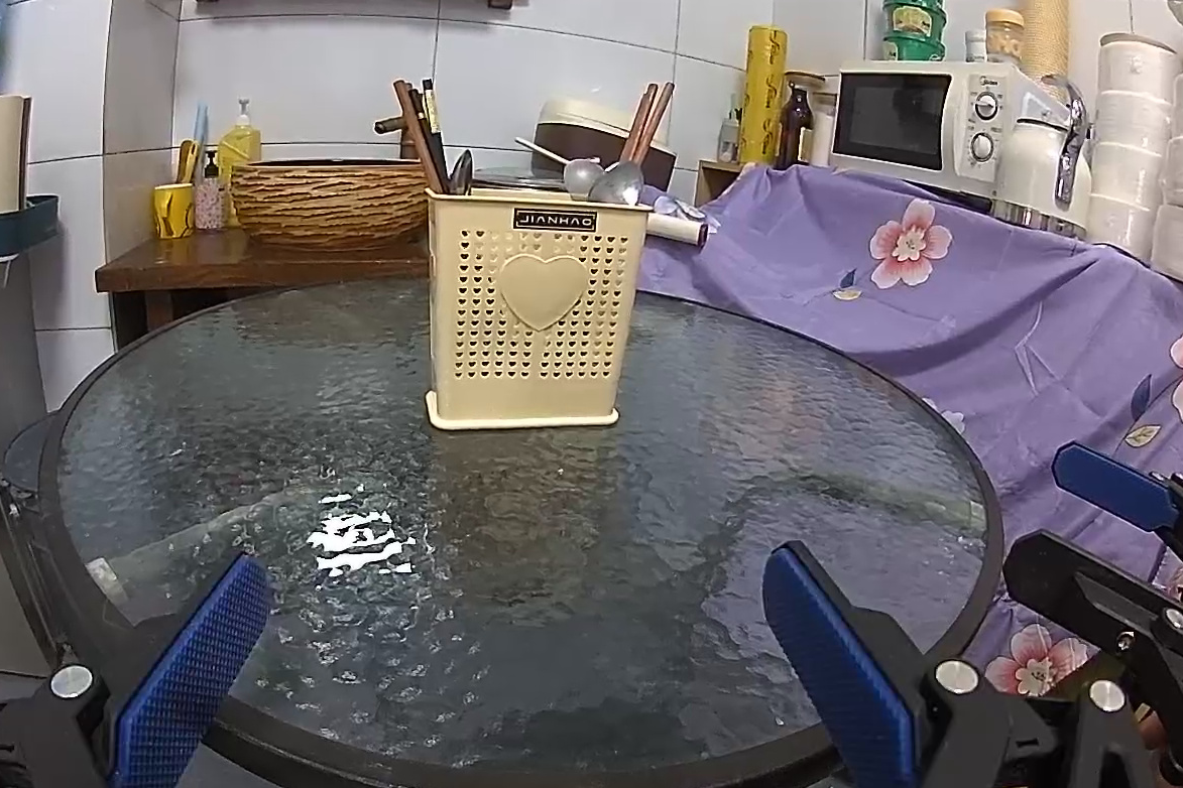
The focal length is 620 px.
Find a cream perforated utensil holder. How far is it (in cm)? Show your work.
Location: (531, 273)
Edge pixels: (431, 309), (631, 312)
Size in pixels = sqrt((631 - 431)^2 + (312 - 309)^2) = 200 px
Physical size ≈ 13.2 cm
Distance = focal length * physical size / size in pixels = 620 * 13.2 / 200 = 40.9 cm
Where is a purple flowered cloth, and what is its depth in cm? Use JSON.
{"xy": [1042, 342], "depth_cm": 59.2}
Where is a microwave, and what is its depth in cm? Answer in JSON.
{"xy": [930, 123], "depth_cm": 86.9}
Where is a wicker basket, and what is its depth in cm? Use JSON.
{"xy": [303, 205], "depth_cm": 90.8}
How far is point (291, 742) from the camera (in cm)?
17.4
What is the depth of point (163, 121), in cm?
107.7
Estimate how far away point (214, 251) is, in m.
0.957
